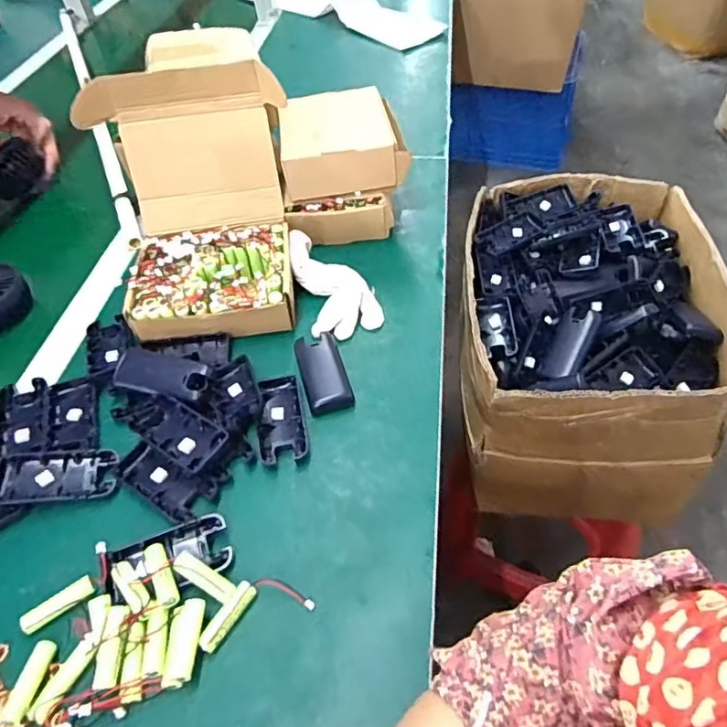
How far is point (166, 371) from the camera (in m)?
0.504
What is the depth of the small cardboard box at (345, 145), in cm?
70.0
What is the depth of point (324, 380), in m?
0.543
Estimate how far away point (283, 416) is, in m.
0.507
